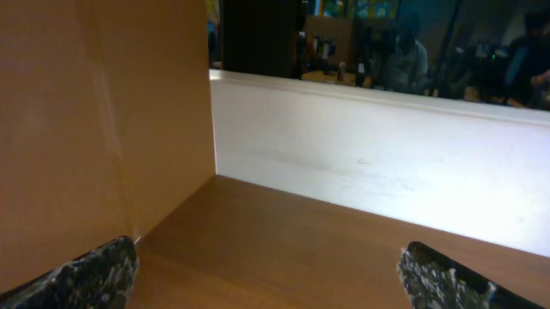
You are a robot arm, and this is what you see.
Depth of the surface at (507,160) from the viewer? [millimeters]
731 millimeters
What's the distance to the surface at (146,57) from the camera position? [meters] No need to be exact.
0.64 meters
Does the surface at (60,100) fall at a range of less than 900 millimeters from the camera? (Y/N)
Y
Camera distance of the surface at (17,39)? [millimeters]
401 millimeters
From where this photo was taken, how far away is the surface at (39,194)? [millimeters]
471 millimeters
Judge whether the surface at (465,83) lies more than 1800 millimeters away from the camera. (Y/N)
N
